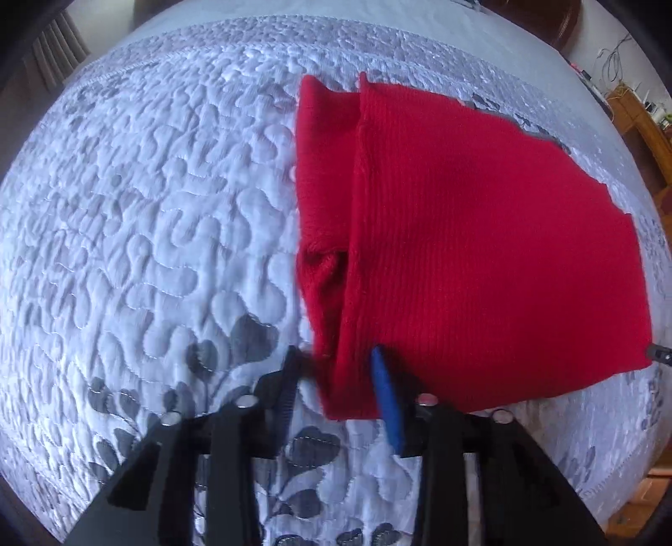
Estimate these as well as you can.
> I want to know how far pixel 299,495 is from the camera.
~10.1 centimetres
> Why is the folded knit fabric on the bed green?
It isn't green; the folded knit fabric is red.
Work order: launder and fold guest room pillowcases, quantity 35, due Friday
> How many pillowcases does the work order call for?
35 pillowcases
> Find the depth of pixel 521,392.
~12.4 centimetres
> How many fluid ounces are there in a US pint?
A US pint has 16 US fluid ounces.
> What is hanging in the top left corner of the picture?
A greyish curtain
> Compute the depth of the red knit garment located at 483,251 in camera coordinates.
~13.4 centimetres
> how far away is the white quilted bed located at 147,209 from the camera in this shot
~13.4 centimetres
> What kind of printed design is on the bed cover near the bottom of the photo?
It has a print of dark grey leaves on thin stems.
